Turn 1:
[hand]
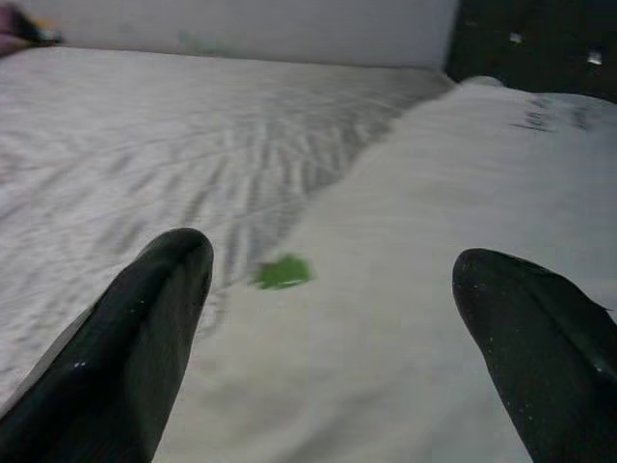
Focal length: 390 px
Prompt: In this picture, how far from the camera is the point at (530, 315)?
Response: 7.2 centimetres

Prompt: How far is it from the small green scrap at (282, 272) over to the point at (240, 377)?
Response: 7.0 centimetres

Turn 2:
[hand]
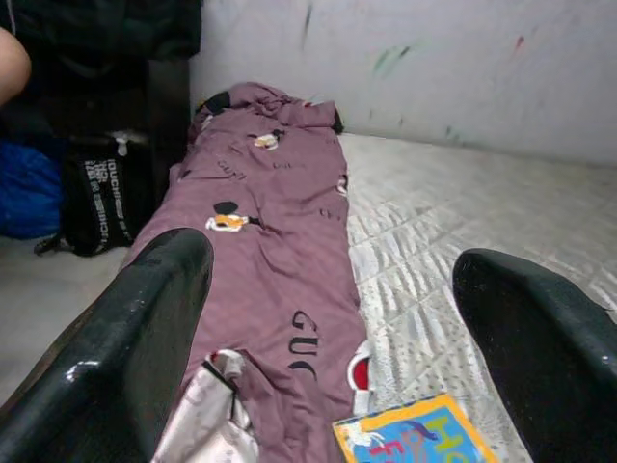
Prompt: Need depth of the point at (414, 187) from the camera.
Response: 115.1 centimetres

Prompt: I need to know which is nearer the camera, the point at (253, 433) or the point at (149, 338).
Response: the point at (149, 338)

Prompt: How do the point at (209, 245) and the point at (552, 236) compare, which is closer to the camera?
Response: the point at (209, 245)

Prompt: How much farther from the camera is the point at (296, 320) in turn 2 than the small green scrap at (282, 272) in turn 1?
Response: 34.7 centimetres

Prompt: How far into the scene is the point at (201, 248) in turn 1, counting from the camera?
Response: 9.5 centimetres

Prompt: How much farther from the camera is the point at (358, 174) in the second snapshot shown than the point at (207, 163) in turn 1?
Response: 54.0 centimetres

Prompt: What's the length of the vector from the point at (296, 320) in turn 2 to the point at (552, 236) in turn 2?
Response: 76.7 centimetres

